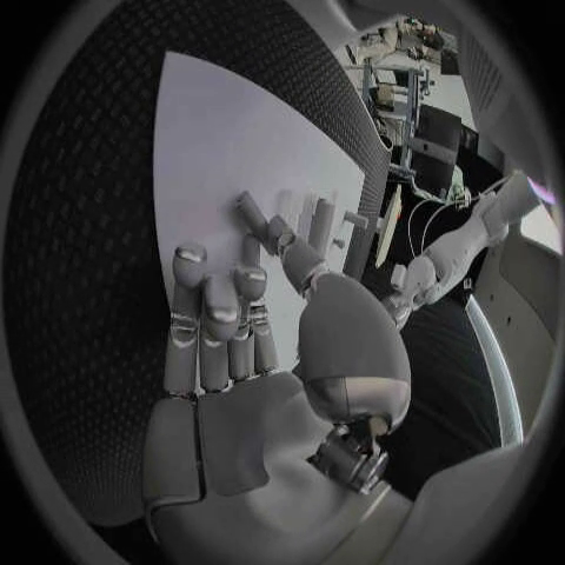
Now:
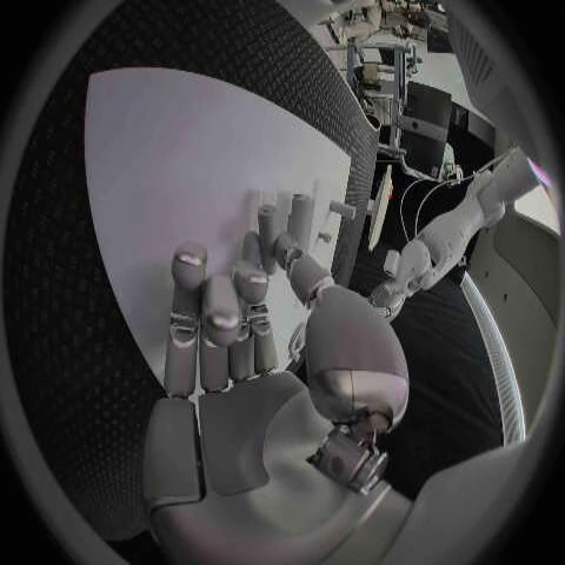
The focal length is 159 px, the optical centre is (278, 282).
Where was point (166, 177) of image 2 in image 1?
[215, 159]
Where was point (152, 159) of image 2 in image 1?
[205, 141]
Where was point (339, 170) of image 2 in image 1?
[352, 183]
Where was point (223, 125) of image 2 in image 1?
[263, 127]
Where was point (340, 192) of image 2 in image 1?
[353, 204]
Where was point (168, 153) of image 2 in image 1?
[219, 140]
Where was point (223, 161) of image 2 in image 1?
[260, 157]
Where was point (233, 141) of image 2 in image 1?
[270, 142]
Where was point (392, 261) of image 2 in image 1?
[399, 275]
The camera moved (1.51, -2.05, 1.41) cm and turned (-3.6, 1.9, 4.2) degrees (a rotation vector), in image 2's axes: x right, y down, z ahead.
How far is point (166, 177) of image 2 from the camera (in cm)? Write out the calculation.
Same point in image 1: (215, 159)
Lens distortion: too large to triangulate
Depth by eye ≈ 7.4 cm
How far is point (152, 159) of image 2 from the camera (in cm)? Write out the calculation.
Same point in image 1: (205, 141)
Lens distortion: too large to triangulate
Depth by eye ≈ 6.3 cm
